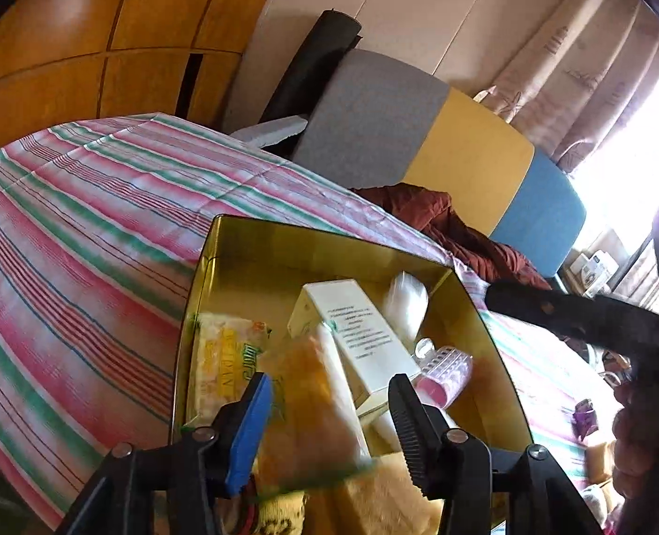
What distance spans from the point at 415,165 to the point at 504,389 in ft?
2.745

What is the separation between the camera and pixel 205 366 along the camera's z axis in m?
0.158

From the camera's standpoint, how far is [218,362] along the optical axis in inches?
6.49

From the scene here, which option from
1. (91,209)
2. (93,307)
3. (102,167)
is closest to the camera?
(93,307)

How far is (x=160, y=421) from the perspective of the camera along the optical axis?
0.144 metres

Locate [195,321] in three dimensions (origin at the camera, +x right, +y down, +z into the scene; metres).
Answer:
(-0.097, 0.036, 0.189)

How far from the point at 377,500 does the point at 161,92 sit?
44.83 inches

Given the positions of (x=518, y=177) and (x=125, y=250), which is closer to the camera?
(x=125, y=250)

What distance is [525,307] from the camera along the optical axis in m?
0.118

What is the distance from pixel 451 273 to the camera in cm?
33.0

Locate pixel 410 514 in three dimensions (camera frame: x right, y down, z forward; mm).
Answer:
(48, 139, 116)

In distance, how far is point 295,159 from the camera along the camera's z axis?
0.986 meters

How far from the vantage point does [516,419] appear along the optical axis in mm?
199

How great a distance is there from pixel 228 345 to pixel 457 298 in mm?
258

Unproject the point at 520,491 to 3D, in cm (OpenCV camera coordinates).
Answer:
(5.1, 5.6, 4.5)

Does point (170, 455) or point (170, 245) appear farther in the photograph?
point (170, 245)

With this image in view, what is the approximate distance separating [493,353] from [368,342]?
0.155 m

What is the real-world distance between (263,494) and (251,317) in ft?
0.519

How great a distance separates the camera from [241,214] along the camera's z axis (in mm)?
344

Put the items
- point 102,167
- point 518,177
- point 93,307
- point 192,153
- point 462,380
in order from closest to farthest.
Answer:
point 93,307 → point 462,380 → point 102,167 → point 192,153 → point 518,177

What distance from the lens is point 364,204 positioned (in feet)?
1.632

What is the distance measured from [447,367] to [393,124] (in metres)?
0.869

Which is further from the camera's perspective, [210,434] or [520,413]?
[520,413]
